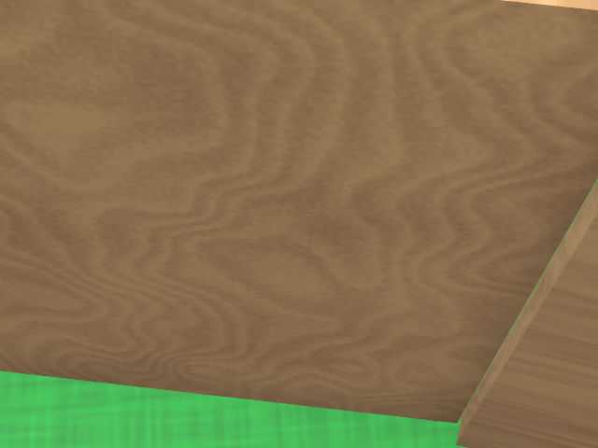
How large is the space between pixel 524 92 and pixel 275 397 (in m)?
0.269

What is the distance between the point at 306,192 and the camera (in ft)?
1.010

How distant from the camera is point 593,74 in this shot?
0.242m

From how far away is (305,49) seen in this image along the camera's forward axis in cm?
24.6

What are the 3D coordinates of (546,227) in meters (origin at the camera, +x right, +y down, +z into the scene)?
(0.073, 0.001, 0.311)

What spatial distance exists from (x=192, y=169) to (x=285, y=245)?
0.051 m

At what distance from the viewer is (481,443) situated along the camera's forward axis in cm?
47.4

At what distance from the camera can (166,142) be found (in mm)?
291

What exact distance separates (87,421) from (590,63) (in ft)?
1.067

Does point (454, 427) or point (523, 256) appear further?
point (454, 427)

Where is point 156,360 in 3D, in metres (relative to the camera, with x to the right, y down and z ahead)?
(-0.062, 0.060, 0.459)

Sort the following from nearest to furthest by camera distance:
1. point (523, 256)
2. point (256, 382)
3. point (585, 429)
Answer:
point (523, 256), point (585, 429), point (256, 382)

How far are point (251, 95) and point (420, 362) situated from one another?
0.192m

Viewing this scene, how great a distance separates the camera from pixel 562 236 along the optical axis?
315 millimetres

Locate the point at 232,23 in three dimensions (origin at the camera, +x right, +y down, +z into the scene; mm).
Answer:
(-15, -46, 240)

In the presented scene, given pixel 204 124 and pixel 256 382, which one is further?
pixel 256 382

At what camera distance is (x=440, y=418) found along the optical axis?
489mm

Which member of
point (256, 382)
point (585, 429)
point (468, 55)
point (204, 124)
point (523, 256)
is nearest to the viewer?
point (468, 55)

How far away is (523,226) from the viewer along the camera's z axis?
312 mm

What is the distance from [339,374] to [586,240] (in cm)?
18.0

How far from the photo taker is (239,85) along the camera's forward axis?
262 mm

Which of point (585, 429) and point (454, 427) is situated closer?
point (585, 429)

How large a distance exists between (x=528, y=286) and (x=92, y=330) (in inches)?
7.24
